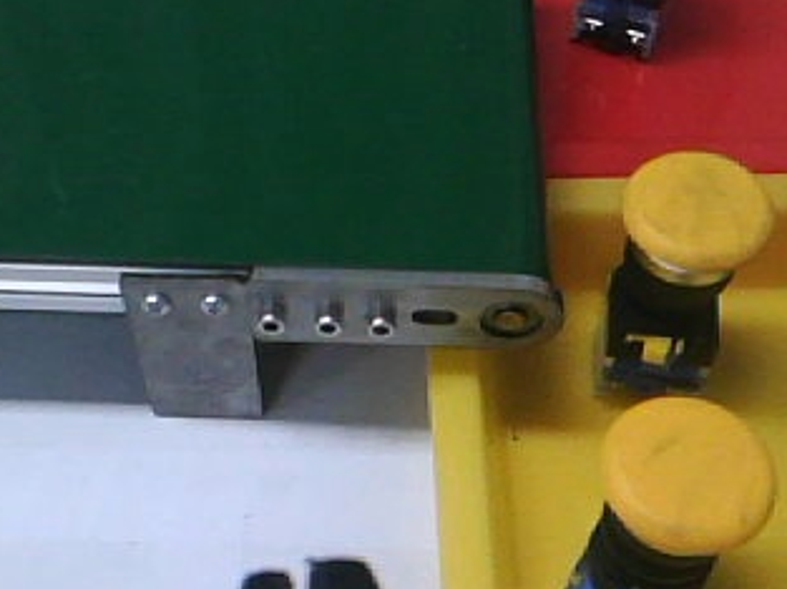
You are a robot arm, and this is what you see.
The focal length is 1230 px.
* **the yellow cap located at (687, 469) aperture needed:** 4 centimeters
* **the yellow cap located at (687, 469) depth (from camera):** 27 centimeters
